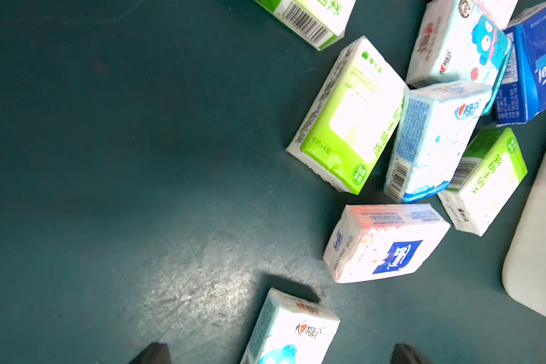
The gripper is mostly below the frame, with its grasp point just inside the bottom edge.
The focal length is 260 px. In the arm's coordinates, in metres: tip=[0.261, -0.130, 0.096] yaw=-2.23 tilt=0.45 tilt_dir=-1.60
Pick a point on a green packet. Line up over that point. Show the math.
Green packet: pixel (352, 118)
Where the gripper would land: (236, 270)
Gap right in the image ≈ 0.066 m
Gap up in the image ≈ 0.091 m
Image right, in the arm's axes = (cos(yaw), sin(yaw)) = (cos(-2.23), sin(-2.23)) = (-0.612, -0.790)
Image up, in the arm's axes = (-sin(yaw), cos(yaw)) = (0.790, -0.612)
Move = gap right · image right + gap up · image up = 0.066 · (-0.612, -0.790) + 0.091 · (0.790, -0.612) = (0.031, -0.108) m
Goal = tip + move = (0.261, -0.130) + (0.031, -0.108) = (0.292, -0.238) m
Length of the move = √(0.031² + (-0.108)²) = 0.112 m
Lined up already (within 0.02 m)? 0.112 ≥ 0.02, so no
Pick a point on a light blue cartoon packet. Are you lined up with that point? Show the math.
Light blue cartoon packet: pixel (294, 332)
Where the gripper would land: (236, 270)
Gap right in the image ≈ 0.032 m
Gap up in the image ≈ -0.035 m
Image right, in the arm's axes = (cos(yaw), sin(yaw)) = (cos(-2.23), sin(-2.23)) = (-0.612, -0.790)
Image up, in the arm's axes = (-sin(yaw), cos(yaw)) = (0.790, -0.612)
Move = gap right · image right + gap up · image up = 0.032 · (-0.612, -0.790) + (-0.035) · (0.790, -0.612) = (-0.047, -0.004) m
Goal = tip + move = (0.261, -0.130) + (-0.047, -0.004) = (0.214, -0.134) m
Length of the move = √((-0.047)² + (-0.004)²) = 0.047 m
Lined up (within 0.02 m)? 0.047 ≥ 0.02, so no
